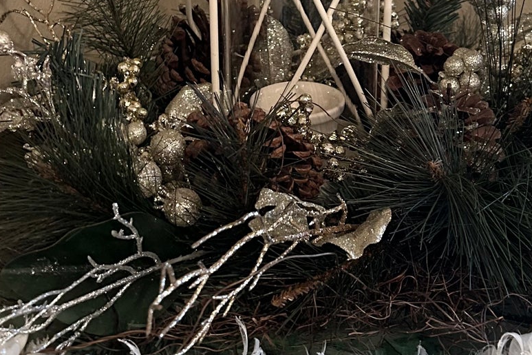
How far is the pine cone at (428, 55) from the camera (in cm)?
75.7
